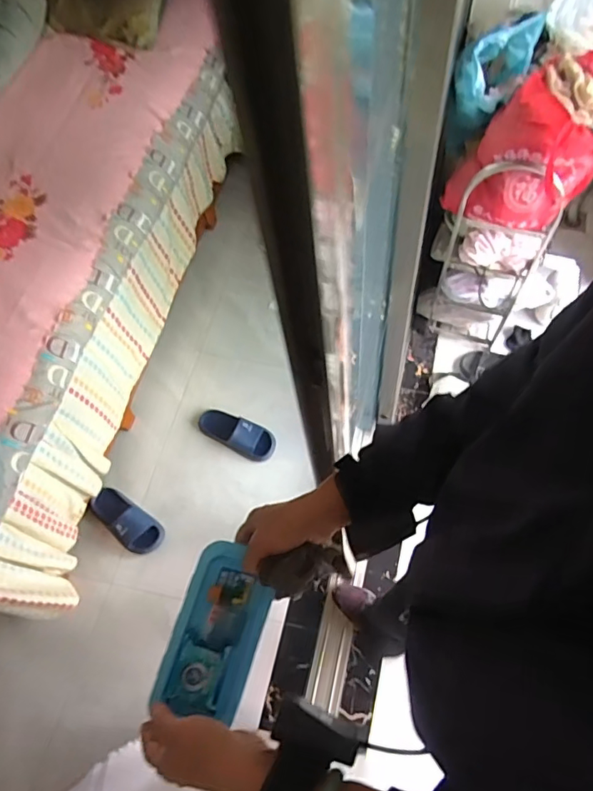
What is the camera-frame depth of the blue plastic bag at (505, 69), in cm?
108.5
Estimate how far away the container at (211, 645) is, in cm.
49.5
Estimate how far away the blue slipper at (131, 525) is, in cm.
141.7
